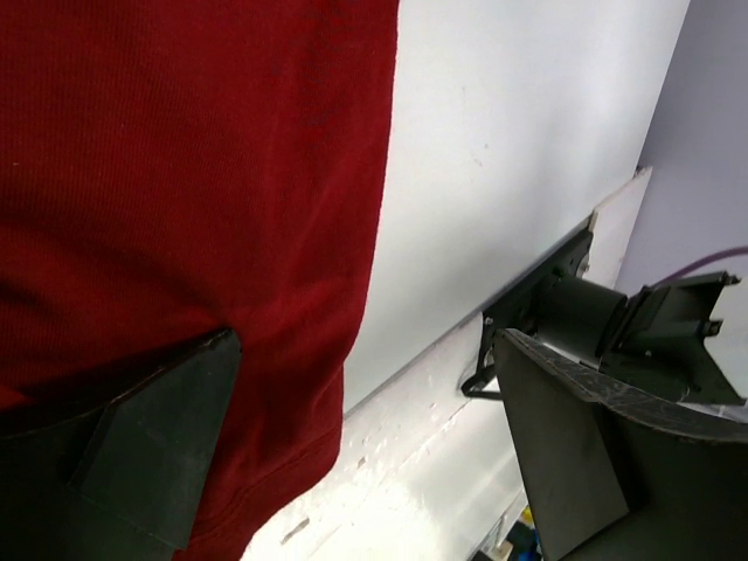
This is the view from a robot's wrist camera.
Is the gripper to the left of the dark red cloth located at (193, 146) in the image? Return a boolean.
False
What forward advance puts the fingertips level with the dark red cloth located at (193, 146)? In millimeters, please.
6mm
